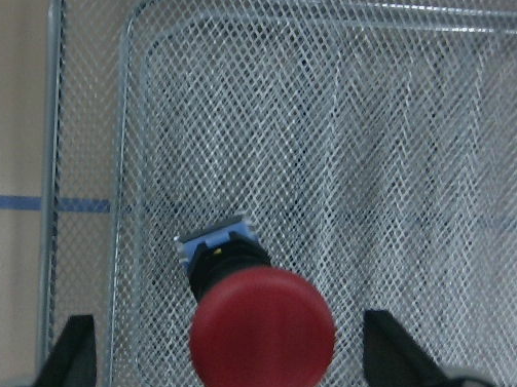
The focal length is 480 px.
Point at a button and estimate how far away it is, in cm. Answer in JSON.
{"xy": [264, 331], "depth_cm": 12.2}
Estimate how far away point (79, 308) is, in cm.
35.2
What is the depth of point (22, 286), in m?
0.348
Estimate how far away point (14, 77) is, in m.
0.337
